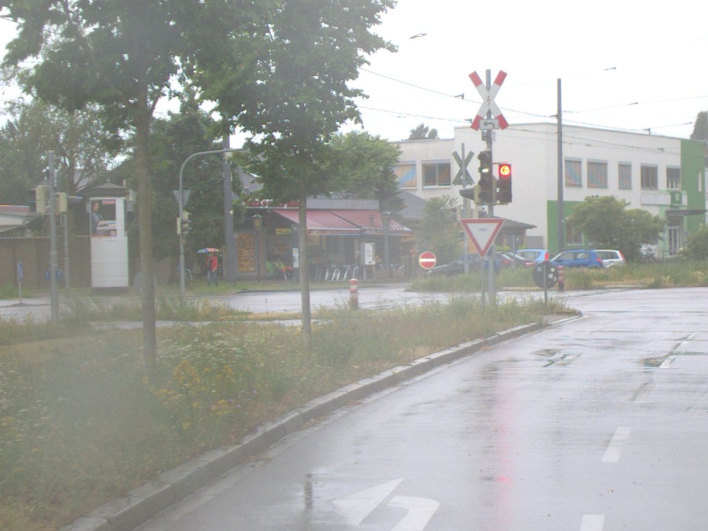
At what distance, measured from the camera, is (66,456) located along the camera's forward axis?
36.2 feet

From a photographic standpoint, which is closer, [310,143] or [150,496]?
[150,496]

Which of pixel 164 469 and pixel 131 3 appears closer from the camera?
pixel 164 469

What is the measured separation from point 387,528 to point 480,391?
26.1 meters

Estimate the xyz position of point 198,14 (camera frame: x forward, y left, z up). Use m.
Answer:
(17.06, 1.33, 2.13)

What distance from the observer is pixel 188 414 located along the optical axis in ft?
46.7

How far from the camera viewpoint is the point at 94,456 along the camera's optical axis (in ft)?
37.7

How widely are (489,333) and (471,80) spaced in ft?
34.6

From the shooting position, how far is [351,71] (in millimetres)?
23653

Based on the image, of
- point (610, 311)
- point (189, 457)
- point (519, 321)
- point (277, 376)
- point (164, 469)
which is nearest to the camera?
point (164, 469)

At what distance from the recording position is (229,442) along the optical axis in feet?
45.9

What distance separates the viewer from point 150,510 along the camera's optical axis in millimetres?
11077

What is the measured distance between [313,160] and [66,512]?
45.9 ft

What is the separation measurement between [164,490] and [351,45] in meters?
12.3

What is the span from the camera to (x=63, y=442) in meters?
11.0

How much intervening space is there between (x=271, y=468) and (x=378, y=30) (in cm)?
1062

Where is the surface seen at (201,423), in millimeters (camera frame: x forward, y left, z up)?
(14519, 1110, -1142)

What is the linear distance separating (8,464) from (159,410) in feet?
13.1

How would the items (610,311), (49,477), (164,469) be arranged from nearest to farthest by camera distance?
(49,477)
(164,469)
(610,311)

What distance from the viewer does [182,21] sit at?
1718 centimetres

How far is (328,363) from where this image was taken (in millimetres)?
20537

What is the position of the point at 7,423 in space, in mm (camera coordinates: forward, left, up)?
(12424, 2155, -978)

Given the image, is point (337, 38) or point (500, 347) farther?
point (500, 347)
